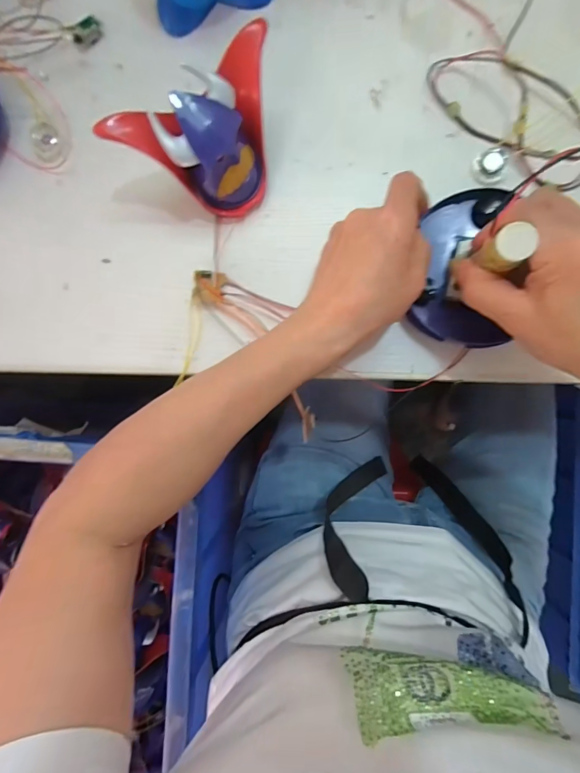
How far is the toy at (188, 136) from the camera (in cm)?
28.6
